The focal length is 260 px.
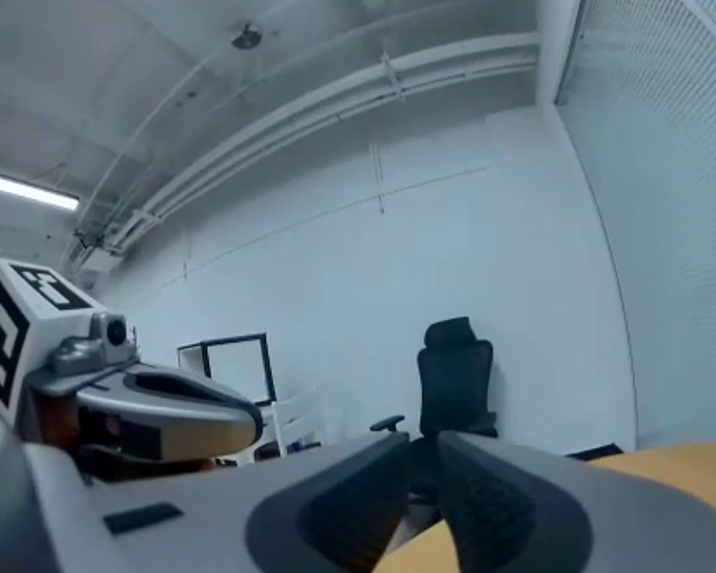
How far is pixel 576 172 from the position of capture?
3.907 ft

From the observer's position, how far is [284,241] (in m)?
2.329

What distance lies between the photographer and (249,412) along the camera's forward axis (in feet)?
0.478

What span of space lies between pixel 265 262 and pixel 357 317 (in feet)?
3.435

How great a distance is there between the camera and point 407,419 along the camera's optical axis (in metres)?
1.704

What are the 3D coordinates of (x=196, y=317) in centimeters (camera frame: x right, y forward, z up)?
(-178.1, 275.1, -31.6)

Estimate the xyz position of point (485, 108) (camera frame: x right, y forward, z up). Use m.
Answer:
(0.951, 1.725, 1.474)

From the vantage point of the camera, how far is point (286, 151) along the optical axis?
2.502 m

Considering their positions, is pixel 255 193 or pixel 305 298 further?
pixel 255 193

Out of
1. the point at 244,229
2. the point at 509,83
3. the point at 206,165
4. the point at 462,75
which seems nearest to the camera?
the point at 462,75

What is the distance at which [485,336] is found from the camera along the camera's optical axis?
1.547 m

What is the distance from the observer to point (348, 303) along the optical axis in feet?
6.531

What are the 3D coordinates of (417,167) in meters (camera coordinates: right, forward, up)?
(0.432, 1.899, 0.933)

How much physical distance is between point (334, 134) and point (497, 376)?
8.009ft

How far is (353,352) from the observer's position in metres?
1.931

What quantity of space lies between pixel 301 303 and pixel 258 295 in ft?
1.624

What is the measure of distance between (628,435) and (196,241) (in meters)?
4.234

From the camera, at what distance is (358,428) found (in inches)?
72.98

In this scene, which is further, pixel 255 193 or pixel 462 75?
pixel 255 193

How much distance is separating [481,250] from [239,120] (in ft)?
8.901

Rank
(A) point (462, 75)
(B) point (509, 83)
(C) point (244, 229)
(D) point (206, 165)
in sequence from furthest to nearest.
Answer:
(C) point (244, 229) > (D) point (206, 165) > (B) point (509, 83) > (A) point (462, 75)

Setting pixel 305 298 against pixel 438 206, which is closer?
pixel 438 206

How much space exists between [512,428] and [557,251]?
4.077ft
